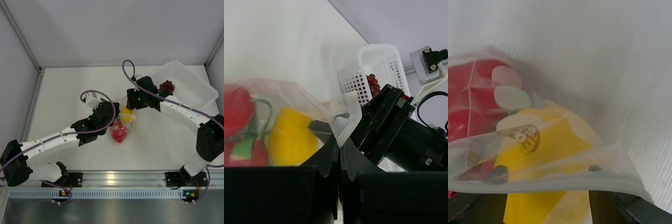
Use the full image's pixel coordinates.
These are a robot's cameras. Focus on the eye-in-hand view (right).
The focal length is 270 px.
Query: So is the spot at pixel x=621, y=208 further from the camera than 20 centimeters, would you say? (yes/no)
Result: No
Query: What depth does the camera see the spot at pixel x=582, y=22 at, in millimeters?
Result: The camera is 261 millimeters from the spot at pixel x=582, y=22.
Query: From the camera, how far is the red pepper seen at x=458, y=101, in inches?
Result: 9.1 inches from the camera.
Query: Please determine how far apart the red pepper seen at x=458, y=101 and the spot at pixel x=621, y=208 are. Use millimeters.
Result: 185 millimeters or so.
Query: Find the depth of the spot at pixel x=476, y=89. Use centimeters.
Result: Approximately 23.1 centimeters.
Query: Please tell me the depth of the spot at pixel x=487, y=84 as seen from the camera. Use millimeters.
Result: Looks like 234 millimeters.
